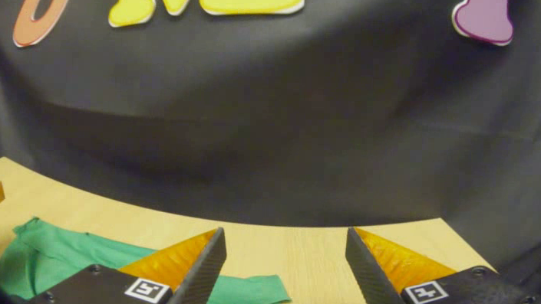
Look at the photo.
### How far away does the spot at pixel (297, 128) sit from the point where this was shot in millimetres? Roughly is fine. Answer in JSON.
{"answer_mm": 331}

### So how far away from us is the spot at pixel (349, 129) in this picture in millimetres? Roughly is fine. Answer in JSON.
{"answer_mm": 323}

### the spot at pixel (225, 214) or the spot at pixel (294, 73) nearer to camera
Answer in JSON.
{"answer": "spot at pixel (294, 73)"}

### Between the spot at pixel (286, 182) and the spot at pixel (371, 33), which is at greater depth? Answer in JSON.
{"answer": "spot at pixel (286, 182)"}

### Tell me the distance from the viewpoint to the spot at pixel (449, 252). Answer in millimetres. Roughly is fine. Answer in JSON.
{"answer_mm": 286}

